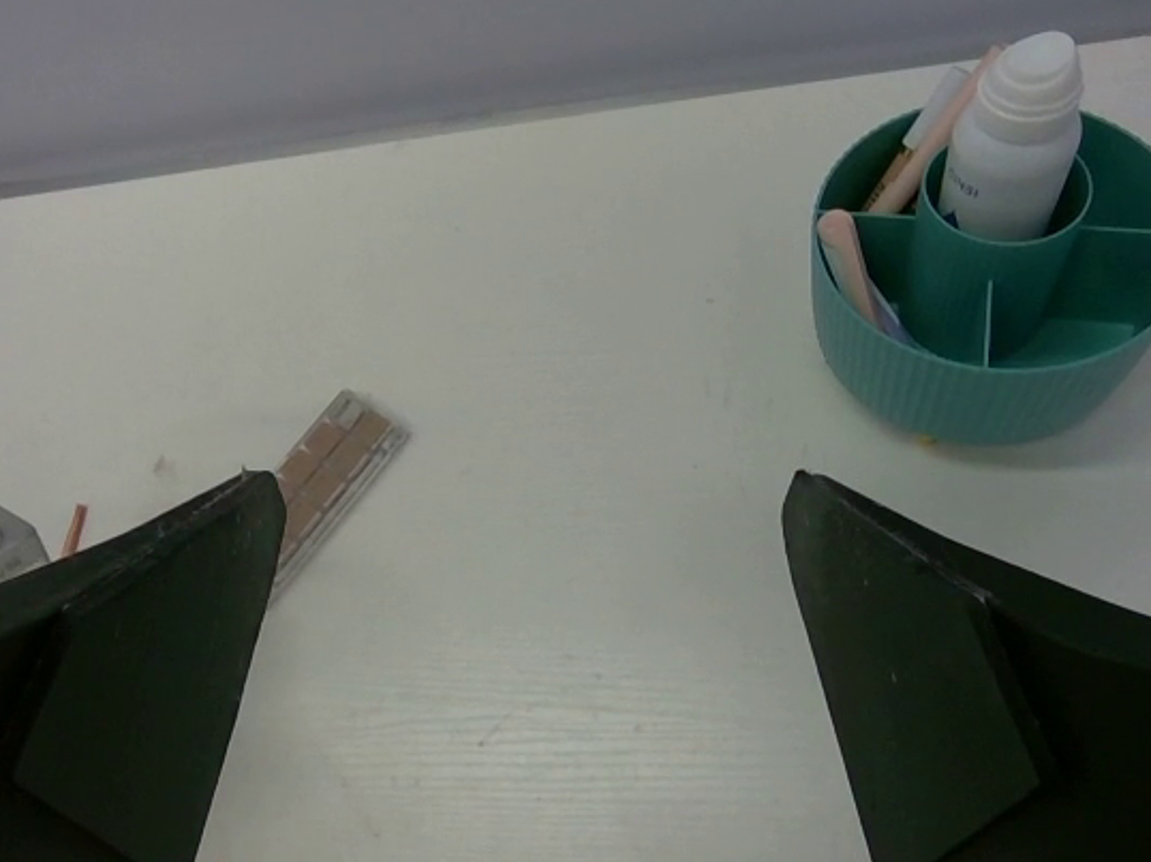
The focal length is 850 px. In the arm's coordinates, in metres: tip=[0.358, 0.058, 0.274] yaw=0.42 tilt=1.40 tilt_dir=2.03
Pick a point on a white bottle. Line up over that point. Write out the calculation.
White bottle: pixel (1017, 133)
Going straight down, the gripper lands at: (688, 723)
Error right in the image: about 0.149 m
Error up in the image: about 0.166 m
Image right, in the arm's axes = (cos(yaw), sin(yaw)) = (cos(0.42), sin(0.42)) = (0.913, 0.408)
Image up, in the arm's axes = (-sin(yaw), cos(yaw)) = (-0.408, 0.913)
Move = error right * image right + error up * image up = 0.149 * (0.913, 0.408) + 0.166 * (-0.408, 0.913) = (0.068, 0.212) m
Goal = tip + move = (0.358, 0.058) + (0.068, 0.212) = (0.426, 0.270) m
Distance to move = sqrt(0.068^2 + 0.212^2) = 0.223 m
Lined up before moving (within 0.02 m)? 0.223 >= 0.02, so no
